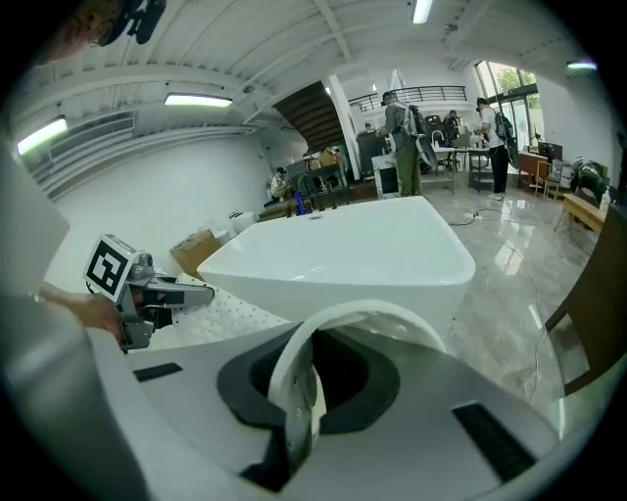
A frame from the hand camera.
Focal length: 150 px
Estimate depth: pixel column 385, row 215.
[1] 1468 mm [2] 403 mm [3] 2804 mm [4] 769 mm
4
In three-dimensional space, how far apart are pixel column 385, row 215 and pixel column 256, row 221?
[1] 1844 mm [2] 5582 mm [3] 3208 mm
3
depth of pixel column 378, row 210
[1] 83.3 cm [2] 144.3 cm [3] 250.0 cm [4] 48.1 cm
1
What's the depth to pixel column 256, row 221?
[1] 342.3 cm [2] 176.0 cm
1
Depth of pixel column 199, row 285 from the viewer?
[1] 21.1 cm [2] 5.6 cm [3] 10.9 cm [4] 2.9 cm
1
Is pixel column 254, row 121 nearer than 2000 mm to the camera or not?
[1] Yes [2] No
2
